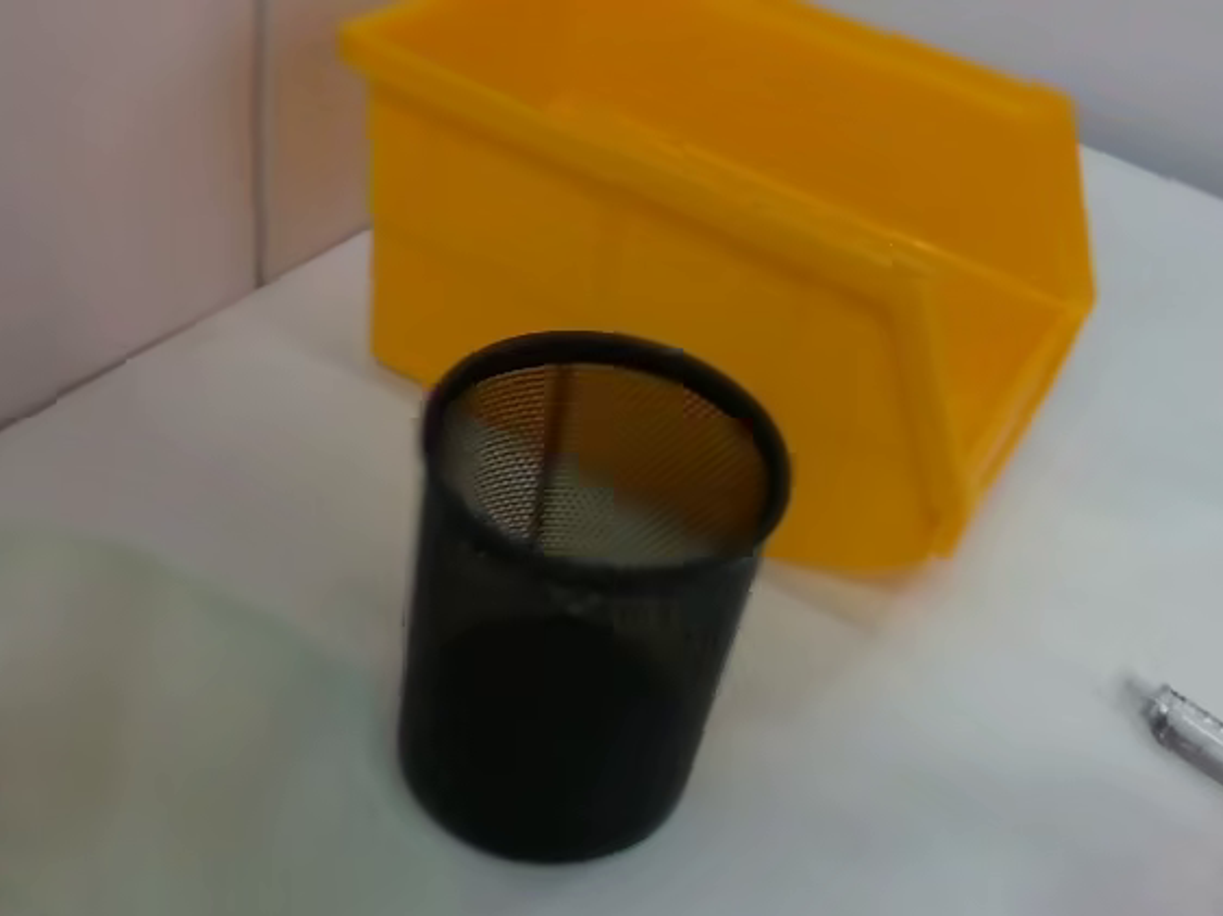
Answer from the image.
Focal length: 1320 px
How wide is the pen holder from the gripper's point of view? Give it in mm. Number only. 75
the depth at the trash can? Give it in mm. Number only. 299
How long do you think the pen holder is? Give it in mm. Number only. 129
Tell me the distance from the viewpoint to the pen holder. Give it in mm. Number only. 278
If you measured straight from the pen holder at column 573, row 632 to the trash can at column 560, row 729 with a ruler, what would you get? Give it in mm. Number only. 32
